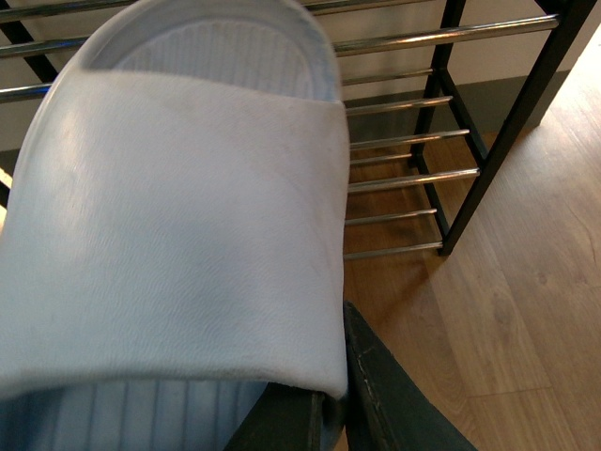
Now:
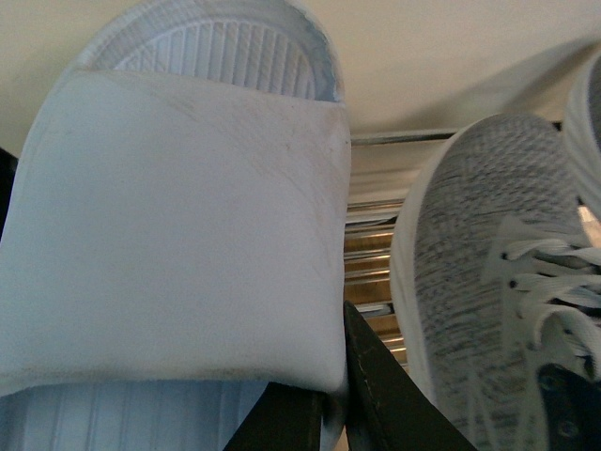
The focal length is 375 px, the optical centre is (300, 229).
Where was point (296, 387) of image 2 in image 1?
on the gripper
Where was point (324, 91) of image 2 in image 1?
moved
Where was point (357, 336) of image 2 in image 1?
on the gripper
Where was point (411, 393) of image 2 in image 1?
on the gripper
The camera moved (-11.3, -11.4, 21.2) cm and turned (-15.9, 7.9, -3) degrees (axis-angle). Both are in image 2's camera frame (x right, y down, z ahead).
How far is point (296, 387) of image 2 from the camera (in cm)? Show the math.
Same point in image 1: it moves with the camera, so can't triangulate
Estimated depth ≈ 6.3 cm
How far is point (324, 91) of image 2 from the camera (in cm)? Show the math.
Same point in image 1: it moved, so can't triangulate
Estimated depth ≈ 11.2 cm
